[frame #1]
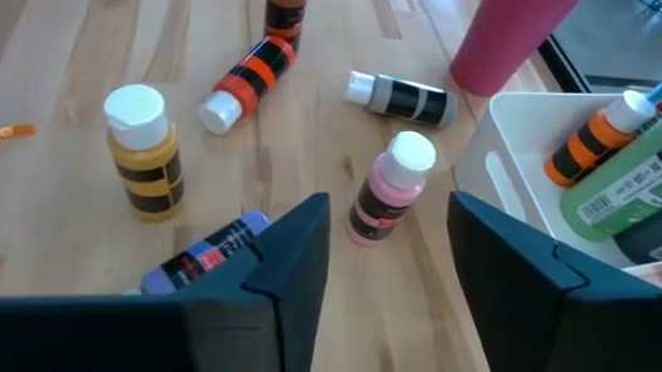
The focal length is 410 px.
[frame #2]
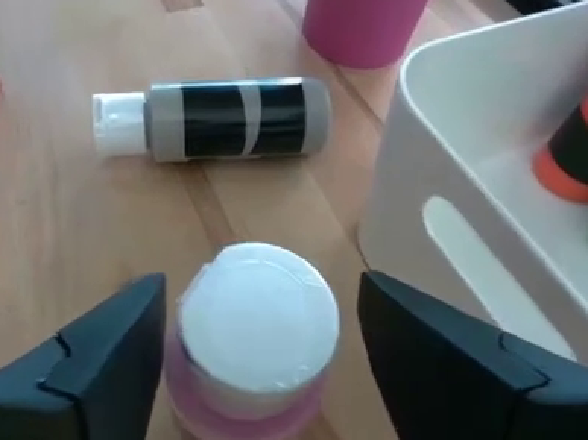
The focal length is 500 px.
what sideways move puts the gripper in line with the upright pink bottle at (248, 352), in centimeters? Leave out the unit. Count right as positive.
-0.7
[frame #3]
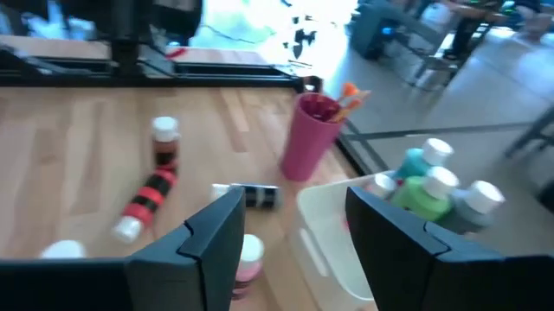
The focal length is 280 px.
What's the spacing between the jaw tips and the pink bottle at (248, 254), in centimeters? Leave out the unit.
16.1
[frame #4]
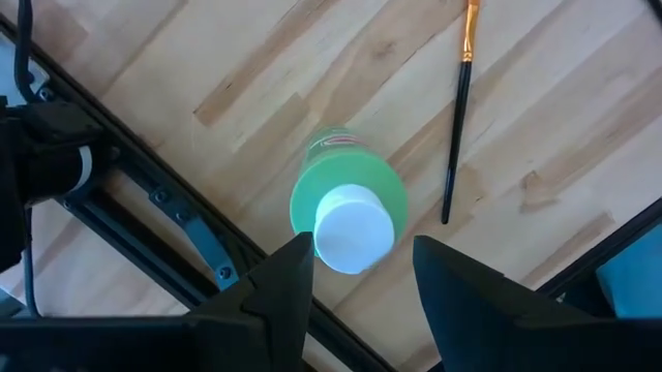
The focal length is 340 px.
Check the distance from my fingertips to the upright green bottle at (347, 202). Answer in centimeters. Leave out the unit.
1.7
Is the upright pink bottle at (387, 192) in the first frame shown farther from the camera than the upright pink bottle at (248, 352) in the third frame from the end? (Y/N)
Y
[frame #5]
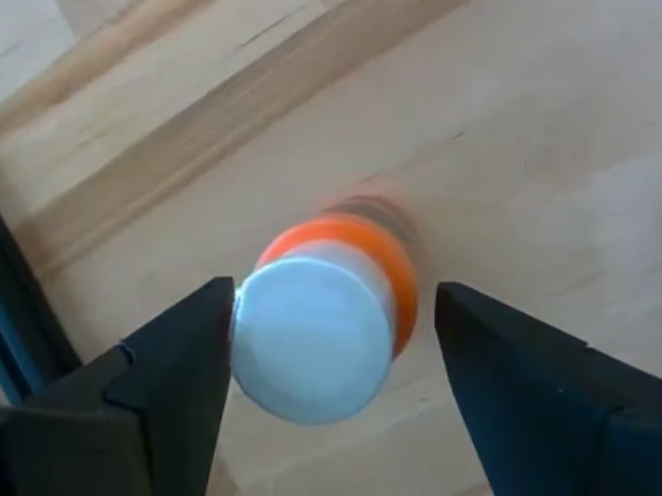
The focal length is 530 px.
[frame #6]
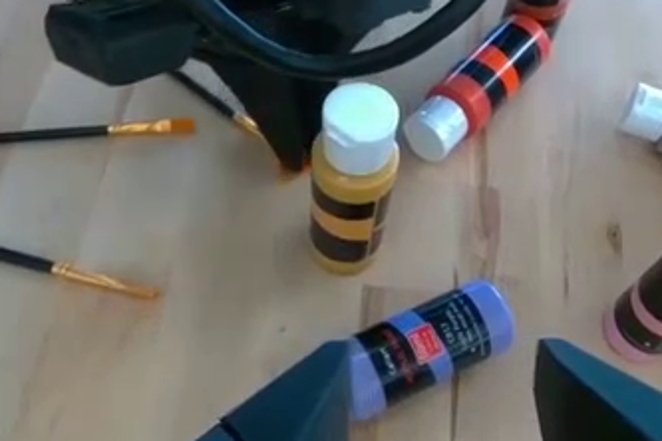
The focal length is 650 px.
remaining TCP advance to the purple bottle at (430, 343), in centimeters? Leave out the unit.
13.8
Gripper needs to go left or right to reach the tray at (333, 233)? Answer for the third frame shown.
right
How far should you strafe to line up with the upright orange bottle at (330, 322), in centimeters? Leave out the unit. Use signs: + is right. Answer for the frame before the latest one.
-0.3
